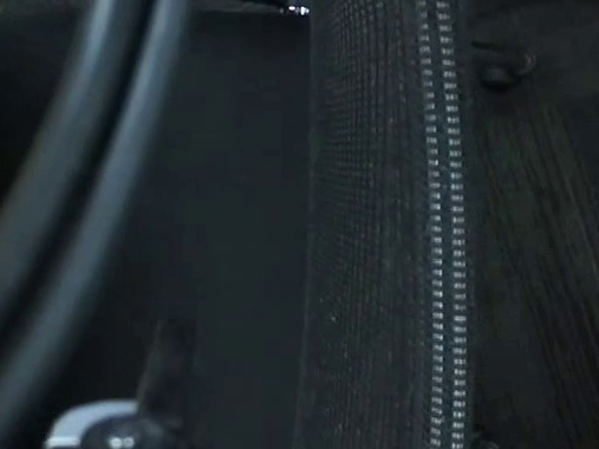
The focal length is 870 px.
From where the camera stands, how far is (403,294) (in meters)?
0.26

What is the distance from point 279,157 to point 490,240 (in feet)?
1.82

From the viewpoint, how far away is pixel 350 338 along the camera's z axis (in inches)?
12.40

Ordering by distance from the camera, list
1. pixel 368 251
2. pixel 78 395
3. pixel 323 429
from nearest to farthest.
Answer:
pixel 368 251, pixel 323 429, pixel 78 395

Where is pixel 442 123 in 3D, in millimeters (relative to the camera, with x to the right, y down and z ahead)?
(38, -27, 237)

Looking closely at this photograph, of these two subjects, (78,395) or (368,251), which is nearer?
(368,251)

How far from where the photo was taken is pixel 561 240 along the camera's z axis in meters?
1.19

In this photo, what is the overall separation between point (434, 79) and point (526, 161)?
3.263 feet

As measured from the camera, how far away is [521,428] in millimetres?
1223

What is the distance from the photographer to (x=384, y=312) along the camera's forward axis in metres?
0.28

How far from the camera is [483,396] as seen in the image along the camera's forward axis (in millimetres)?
1233

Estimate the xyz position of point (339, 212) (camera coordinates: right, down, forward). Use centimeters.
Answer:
(1.5, -0.5, 33.8)

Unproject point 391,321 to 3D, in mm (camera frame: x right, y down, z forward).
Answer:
(28, 30, 268)

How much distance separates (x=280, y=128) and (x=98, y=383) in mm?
284

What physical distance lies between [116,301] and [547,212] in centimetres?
66.0

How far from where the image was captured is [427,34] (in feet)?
0.77

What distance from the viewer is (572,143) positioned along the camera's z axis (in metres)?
1.18

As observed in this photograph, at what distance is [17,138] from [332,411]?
1.765 ft

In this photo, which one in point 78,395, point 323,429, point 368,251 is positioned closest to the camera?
point 368,251

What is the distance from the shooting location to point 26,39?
2.570ft

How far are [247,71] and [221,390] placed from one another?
0.28 meters
